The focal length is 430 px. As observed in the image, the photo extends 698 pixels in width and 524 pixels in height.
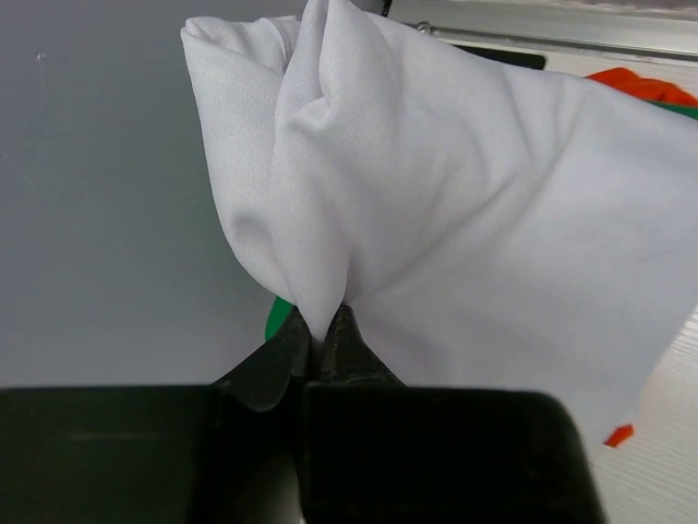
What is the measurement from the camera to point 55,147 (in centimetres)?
19.8

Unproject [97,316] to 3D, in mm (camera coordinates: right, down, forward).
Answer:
(-143, 29, 249)

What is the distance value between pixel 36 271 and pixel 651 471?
35.7cm

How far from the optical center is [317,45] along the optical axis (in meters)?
0.126

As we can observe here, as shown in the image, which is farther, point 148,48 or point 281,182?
point 148,48

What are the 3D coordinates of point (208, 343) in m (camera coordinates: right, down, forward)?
(-0.105, 0.062, 0.341)

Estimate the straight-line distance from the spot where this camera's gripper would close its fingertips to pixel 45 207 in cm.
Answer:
15.4

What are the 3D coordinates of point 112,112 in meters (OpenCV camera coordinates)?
(-0.115, -0.077, 0.214)

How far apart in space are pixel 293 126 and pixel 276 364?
68mm

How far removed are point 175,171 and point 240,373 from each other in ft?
0.672

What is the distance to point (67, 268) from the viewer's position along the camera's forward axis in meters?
0.224

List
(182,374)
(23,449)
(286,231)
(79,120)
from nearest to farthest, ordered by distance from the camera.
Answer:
(23,449) < (286,231) < (79,120) < (182,374)

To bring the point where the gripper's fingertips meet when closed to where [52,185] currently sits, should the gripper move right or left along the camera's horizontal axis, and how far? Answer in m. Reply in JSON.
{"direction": "left", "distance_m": 0.133}

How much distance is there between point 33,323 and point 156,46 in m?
0.157

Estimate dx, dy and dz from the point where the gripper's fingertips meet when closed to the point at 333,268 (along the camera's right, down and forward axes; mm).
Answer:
(3, -16, -24)

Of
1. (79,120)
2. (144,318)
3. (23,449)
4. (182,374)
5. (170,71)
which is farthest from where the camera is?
(182,374)

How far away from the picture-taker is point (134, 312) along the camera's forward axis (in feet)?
0.890

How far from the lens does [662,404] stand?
0.814 ft

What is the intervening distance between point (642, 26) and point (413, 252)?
0.246 meters

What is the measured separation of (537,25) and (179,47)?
24.0cm

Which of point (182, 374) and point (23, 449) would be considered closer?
point (23, 449)

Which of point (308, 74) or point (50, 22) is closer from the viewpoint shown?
point (308, 74)

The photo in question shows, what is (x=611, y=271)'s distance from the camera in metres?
0.185

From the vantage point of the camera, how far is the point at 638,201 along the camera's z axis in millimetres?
180

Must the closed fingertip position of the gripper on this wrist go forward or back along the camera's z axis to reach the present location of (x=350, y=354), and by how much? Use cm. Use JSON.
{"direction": "back", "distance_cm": 5.2}

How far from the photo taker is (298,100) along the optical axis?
0.125m

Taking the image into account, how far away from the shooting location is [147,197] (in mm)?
249
